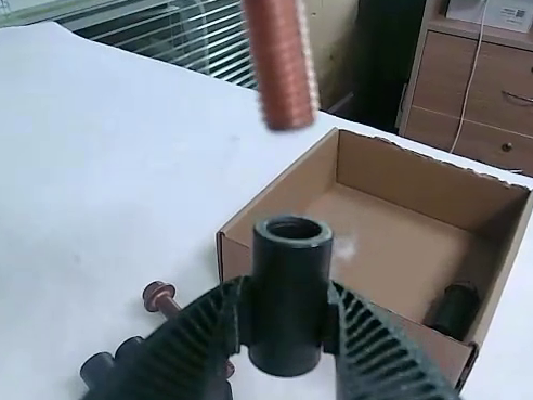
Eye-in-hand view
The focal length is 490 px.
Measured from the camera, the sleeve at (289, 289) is 11.9 centimeters away.
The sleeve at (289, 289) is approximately 2.0 centimeters in width.
